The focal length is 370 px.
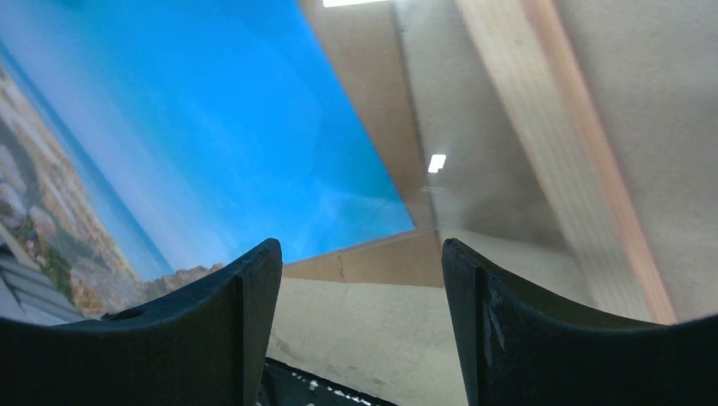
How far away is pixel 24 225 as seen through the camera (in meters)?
0.339

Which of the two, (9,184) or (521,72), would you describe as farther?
(9,184)

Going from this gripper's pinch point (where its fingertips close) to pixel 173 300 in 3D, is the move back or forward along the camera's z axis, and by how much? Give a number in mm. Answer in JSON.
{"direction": "back", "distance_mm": 64}

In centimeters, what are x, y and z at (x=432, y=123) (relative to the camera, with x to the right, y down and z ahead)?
(2.6, -3.3, 14.3)

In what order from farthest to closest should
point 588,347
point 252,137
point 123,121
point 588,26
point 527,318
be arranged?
point 123,121
point 252,137
point 588,26
point 527,318
point 588,347

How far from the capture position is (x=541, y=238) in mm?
148

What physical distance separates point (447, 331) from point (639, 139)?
124 millimetres

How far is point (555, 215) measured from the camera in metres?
0.136

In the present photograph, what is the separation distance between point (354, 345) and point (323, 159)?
12.5 cm

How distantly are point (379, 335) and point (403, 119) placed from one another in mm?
131

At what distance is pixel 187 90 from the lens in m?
0.183

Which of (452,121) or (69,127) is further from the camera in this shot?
(69,127)

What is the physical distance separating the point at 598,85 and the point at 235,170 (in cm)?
16.6

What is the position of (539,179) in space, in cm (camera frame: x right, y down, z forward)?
(6.2, -1.1, 13.1)

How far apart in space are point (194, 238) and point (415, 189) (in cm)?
16.1

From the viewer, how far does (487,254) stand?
161 millimetres

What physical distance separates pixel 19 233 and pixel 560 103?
0.465m

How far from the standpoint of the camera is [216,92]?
0.580 ft

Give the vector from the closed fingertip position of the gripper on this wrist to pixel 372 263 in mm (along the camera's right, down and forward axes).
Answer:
(5, 13, 41)

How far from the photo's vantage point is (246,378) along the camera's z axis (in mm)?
107

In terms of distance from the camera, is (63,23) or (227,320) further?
(63,23)

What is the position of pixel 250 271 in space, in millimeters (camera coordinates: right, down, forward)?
(-34, 18, 109)

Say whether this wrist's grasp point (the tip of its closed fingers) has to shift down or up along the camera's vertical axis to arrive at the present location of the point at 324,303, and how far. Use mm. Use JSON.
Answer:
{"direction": "down", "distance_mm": 42}

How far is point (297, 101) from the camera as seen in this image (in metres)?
0.162

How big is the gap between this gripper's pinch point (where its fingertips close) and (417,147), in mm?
46

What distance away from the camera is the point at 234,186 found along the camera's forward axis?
0.668 ft

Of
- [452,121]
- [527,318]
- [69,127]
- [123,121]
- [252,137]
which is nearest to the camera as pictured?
[527,318]
